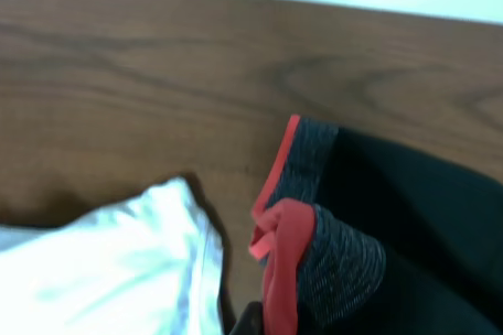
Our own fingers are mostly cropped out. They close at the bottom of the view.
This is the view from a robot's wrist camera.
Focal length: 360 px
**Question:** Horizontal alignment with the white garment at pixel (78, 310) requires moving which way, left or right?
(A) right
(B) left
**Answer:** B

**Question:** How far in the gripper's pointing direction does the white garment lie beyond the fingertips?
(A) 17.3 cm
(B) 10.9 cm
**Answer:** B

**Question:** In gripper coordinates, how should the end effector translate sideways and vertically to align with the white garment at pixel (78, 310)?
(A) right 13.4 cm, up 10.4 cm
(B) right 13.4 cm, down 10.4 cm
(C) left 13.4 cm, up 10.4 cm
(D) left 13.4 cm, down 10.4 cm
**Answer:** D

